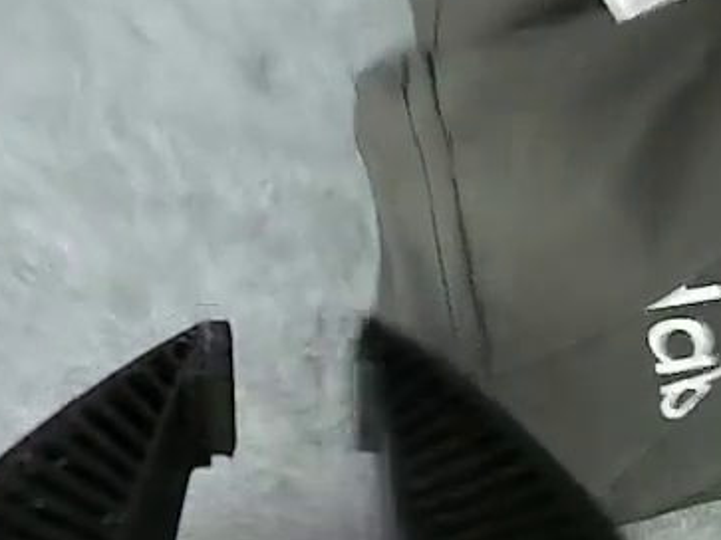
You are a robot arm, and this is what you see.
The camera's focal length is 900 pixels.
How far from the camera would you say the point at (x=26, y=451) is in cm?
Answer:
Its depth is about 10.0 centimetres.
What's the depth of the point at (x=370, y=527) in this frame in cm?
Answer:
Roughly 27.0 centimetres from the viewpoint.
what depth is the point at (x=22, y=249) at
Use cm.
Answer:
The depth is 22.3 centimetres.
